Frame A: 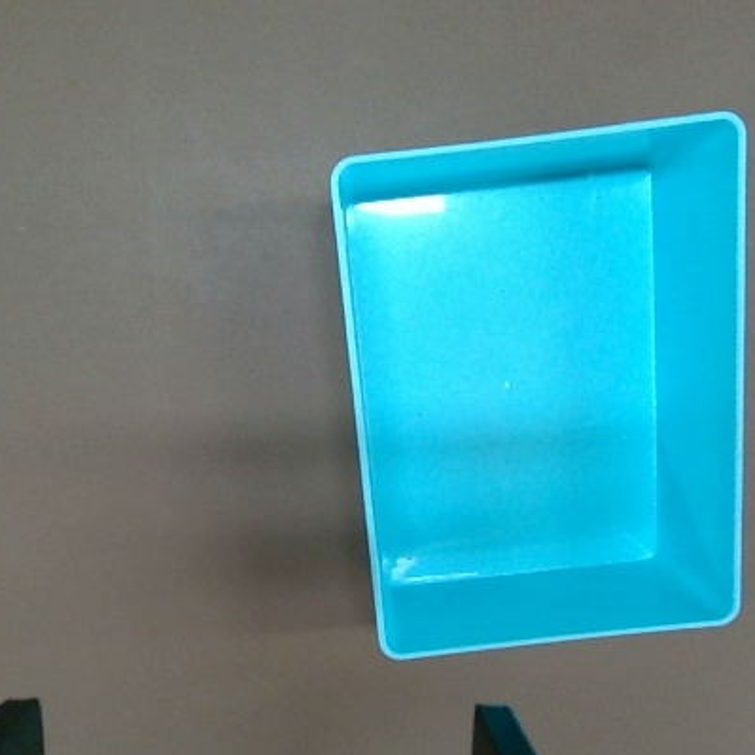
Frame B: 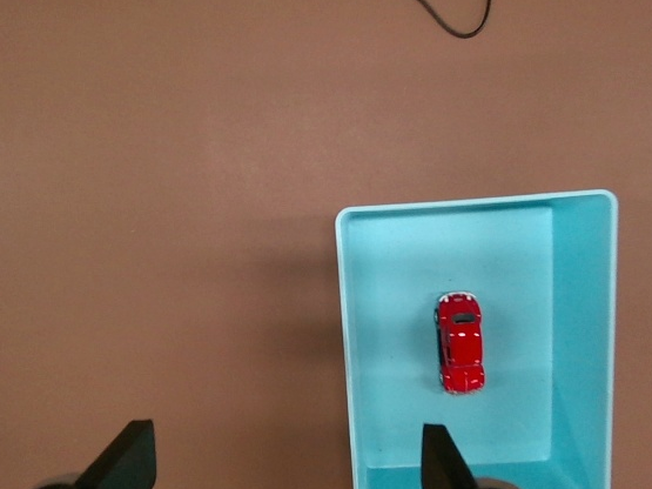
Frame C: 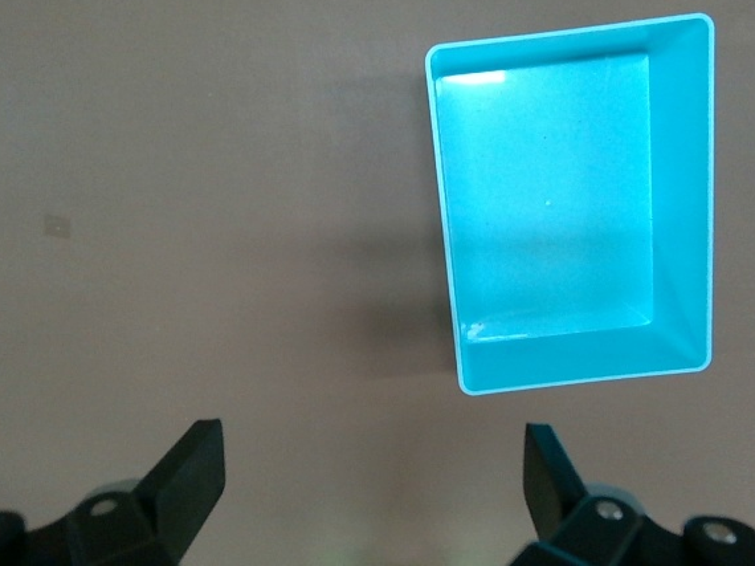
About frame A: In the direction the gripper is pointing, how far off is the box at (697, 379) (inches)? 13.2 inches
